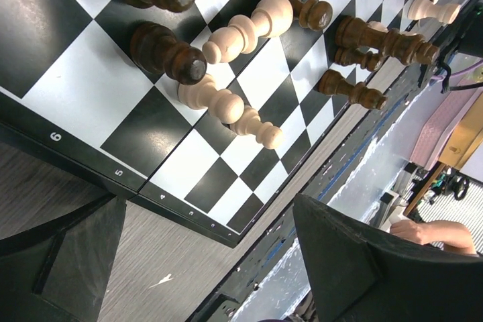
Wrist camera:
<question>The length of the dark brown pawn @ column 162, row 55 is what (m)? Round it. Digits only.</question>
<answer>0.03</answer>
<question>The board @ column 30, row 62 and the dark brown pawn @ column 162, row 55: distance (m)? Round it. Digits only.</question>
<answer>0.04</answer>
